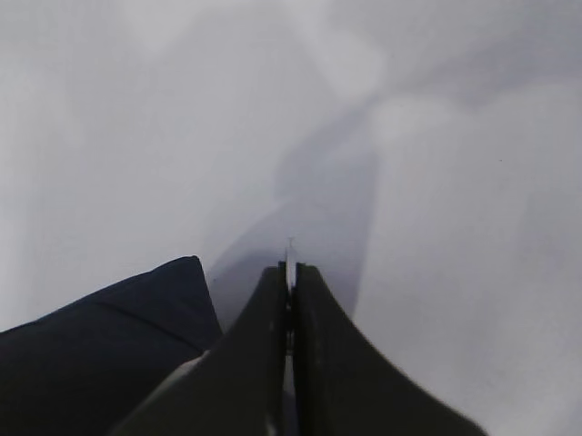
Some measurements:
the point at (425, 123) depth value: 24.7 centimeters
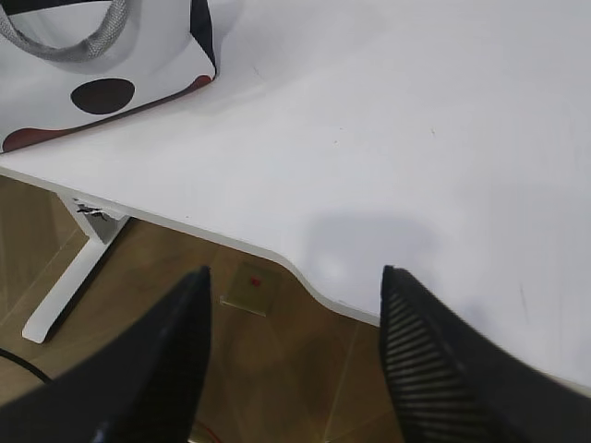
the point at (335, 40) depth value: 50.6 centimeters
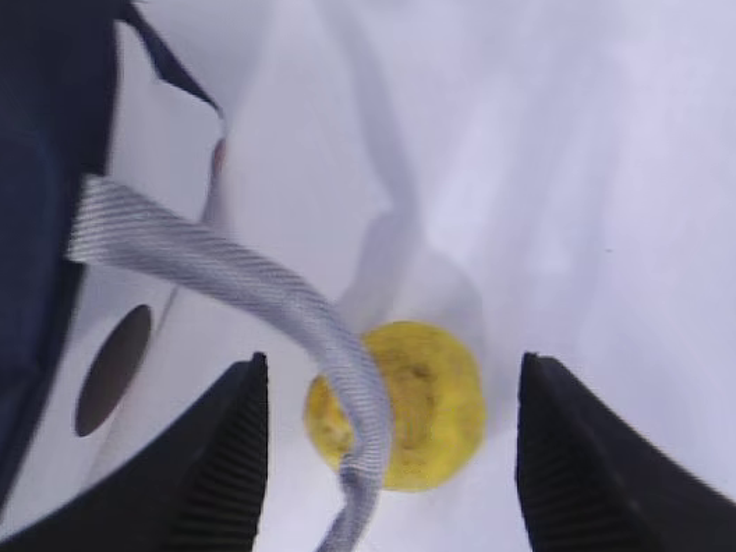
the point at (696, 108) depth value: 31.1 centimeters
